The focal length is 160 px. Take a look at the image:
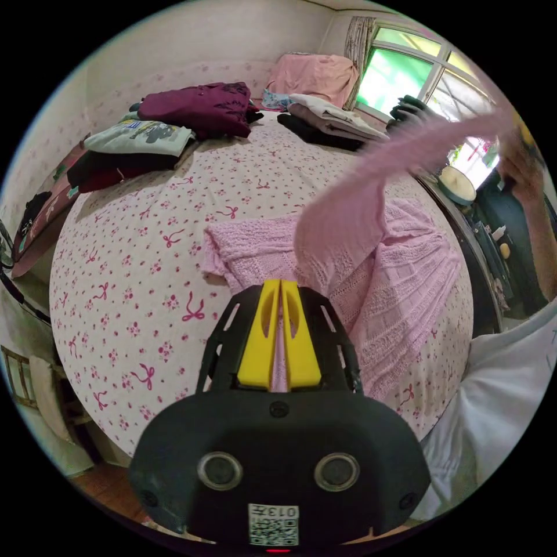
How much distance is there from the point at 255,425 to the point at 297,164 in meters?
0.461

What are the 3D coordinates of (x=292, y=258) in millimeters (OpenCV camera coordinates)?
(17, -33, 219)

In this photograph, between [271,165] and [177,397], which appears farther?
[271,165]

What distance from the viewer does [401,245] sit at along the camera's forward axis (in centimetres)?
24.9

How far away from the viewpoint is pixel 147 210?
0.218m

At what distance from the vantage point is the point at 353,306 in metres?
0.203

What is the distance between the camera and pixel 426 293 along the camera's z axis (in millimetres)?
228

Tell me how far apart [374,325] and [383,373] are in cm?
6.4

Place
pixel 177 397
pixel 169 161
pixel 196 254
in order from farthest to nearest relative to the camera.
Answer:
pixel 169 161 → pixel 196 254 → pixel 177 397

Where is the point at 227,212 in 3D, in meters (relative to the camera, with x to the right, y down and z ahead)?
(-0.084, -0.113, 0.241)

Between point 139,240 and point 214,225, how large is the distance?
0.135m

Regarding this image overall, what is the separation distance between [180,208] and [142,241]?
85mm

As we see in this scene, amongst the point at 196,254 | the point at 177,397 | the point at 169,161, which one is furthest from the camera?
the point at 169,161

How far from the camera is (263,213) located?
25.2 centimetres

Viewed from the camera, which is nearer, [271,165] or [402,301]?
[402,301]

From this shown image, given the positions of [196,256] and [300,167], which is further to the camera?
[300,167]

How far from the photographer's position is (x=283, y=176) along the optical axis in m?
0.308

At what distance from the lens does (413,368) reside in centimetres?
18.6

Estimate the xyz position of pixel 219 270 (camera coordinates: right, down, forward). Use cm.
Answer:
(-7.3, -1.5, 18.6)

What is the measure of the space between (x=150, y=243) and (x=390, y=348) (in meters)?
0.366

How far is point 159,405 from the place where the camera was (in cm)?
11.9

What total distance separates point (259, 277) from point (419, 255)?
0.315 meters

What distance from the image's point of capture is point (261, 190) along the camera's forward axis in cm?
27.6
